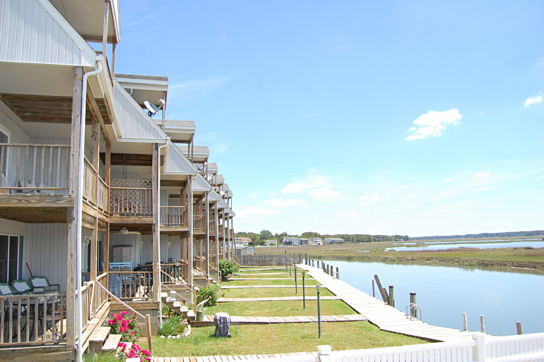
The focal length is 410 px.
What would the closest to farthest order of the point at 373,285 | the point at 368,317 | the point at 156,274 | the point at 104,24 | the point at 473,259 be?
the point at 104,24, the point at 156,274, the point at 368,317, the point at 373,285, the point at 473,259

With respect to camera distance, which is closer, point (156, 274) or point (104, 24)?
point (104, 24)

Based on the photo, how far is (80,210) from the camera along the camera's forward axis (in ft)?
24.0

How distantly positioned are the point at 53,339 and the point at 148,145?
785cm

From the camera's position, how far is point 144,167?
17.9 m

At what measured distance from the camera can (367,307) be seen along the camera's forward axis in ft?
57.3

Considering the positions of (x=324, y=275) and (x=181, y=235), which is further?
(x=324, y=275)

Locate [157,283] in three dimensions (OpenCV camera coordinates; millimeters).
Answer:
(-3549, 3179, 12891)

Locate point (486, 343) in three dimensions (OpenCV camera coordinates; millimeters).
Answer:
(3356, 2532, 6469)

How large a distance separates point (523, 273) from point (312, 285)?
85.1ft

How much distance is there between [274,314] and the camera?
1634 cm

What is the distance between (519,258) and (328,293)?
41536 mm

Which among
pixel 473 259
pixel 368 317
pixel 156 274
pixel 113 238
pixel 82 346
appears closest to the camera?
pixel 82 346

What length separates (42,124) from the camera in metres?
10.9

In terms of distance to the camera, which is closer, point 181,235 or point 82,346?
point 82,346

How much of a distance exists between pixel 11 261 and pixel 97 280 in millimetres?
2648

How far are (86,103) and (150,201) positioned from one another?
5998 mm

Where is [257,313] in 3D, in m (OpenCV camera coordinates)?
(-0.57, 5.24, 16.38)

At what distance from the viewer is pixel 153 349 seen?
1076 centimetres

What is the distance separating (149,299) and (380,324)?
7687 mm

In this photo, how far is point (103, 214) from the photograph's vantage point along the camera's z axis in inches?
464

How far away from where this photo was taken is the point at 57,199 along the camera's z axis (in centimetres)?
723

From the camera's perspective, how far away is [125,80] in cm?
1617
